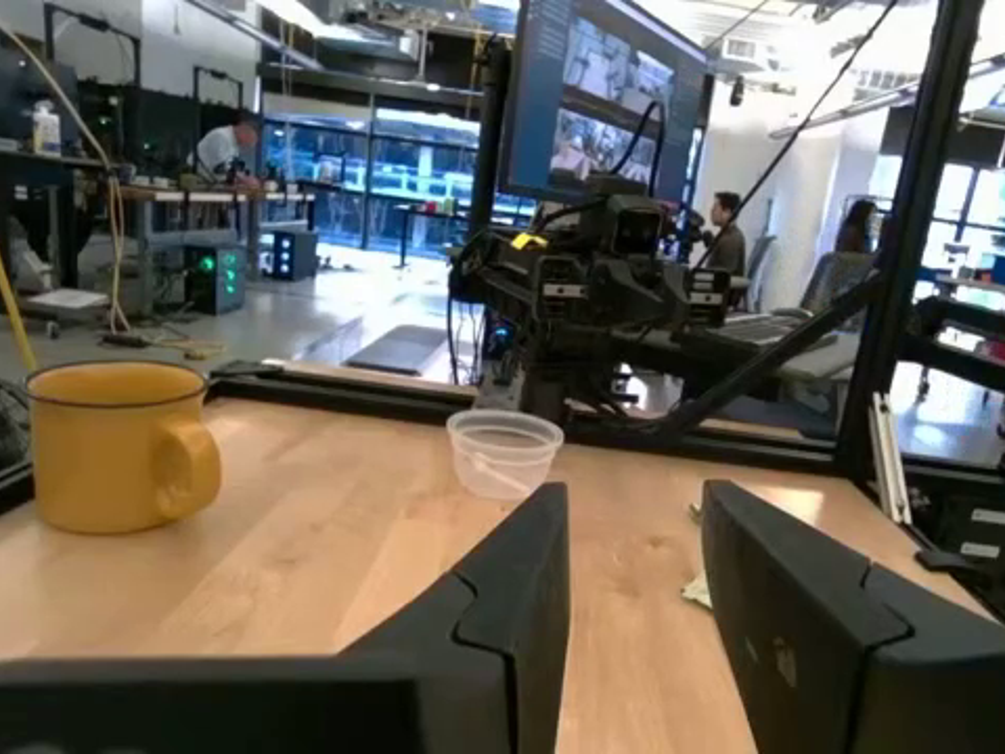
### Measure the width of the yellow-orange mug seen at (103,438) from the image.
Approximately 0.114 m.

